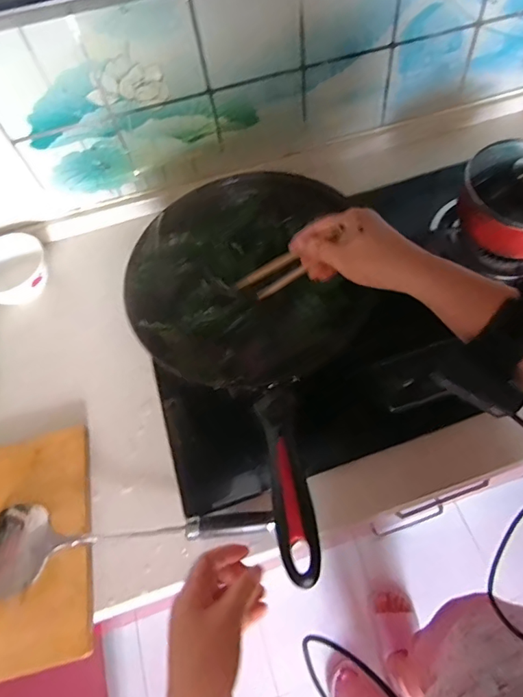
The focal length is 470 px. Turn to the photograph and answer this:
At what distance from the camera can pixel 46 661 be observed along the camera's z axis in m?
0.546

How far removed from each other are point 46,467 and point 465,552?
3.654 ft

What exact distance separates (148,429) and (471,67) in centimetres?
79.6

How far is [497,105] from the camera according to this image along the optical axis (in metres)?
0.834

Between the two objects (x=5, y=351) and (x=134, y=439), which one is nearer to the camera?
(x=134, y=439)

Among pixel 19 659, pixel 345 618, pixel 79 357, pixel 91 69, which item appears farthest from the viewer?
pixel 345 618

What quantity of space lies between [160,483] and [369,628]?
85.3 cm

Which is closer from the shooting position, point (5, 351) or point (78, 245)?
point (5, 351)

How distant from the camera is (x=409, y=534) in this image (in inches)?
54.74

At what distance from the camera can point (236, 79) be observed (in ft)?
2.243

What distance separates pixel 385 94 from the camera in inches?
30.53

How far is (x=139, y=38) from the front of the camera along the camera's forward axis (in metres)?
0.595

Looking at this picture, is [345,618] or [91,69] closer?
[91,69]

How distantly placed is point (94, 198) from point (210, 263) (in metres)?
0.318

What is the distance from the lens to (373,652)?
117.1cm

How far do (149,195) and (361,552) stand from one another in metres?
1.015

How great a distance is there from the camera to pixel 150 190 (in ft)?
2.686

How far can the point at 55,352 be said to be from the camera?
723 millimetres

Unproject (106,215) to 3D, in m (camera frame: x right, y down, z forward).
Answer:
(-0.273, -0.237, 0.831)

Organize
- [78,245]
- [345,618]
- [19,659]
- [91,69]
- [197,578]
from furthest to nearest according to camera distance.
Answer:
[345,618]
[78,245]
[91,69]
[19,659]
[197,578]

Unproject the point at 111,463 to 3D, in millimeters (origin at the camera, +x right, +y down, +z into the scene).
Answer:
(-195, 148, 641)

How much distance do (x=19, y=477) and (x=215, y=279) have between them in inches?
14.22

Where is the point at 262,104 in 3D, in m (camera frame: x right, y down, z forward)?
(0.001, -0.391, 0.728)
